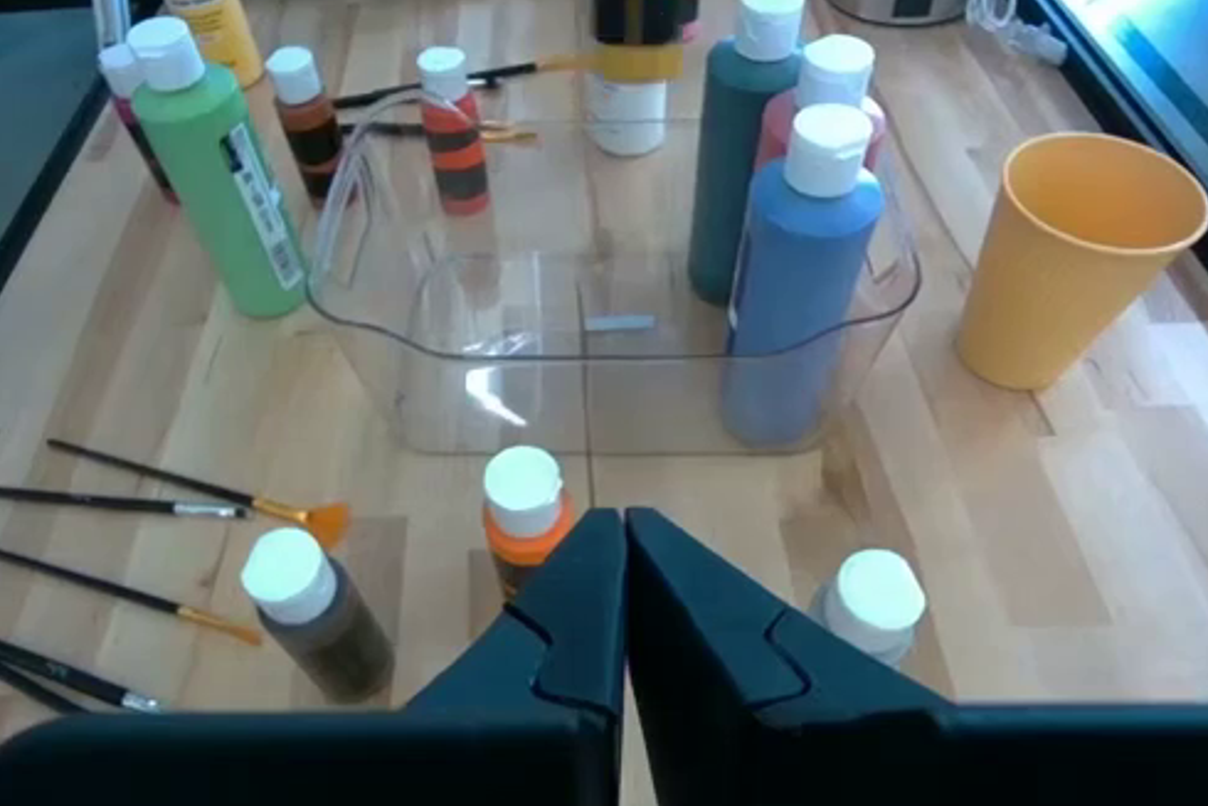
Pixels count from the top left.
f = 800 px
Real-world size, the orange cup vs the white cap @ (287, 575): the larger one is the orange cup.
Left/right direction to push the orange cup to the white cap @ (287, 575): left.
Left/right direction to push the bottle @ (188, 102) to the orange cup: right.
For the bottle versus the white cap @ (287, 575) in the camera frame, the vertical direction is up.
The white cap @ (287, 575) is the target; the vertical direction the orange cup needs to travel in the image is down.
